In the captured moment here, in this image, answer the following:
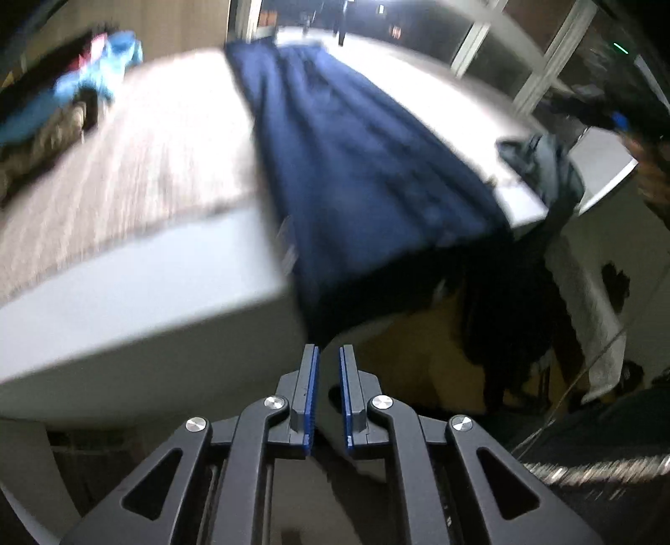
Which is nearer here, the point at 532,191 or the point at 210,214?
the point at 210,214

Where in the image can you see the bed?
[138, 151]

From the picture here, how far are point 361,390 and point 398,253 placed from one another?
4.49 inches

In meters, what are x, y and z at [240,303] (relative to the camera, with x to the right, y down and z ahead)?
(-0.058, 0.013, 0.155)

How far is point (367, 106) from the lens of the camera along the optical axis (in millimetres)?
260

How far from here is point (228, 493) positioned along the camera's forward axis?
1.58 inches

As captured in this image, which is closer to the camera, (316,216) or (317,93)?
(316,216)

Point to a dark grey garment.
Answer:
(539, 164)

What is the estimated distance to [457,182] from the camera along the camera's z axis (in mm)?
232

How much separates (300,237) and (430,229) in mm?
102

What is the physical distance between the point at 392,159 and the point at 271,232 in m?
0.136

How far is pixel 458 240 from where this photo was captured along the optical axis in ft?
0.659

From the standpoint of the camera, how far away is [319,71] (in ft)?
0.942

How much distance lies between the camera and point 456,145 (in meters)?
0.314

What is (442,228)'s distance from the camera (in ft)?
0.646

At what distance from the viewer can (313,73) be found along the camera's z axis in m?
0.284

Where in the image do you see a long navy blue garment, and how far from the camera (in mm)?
(355,168), 203 mm

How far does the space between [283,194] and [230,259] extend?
0.060m

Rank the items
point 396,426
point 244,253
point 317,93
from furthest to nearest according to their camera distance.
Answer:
point 317,93
point 244,253
point 396,426

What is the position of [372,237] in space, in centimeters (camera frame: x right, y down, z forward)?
(2.8, -3.1, 17.4)
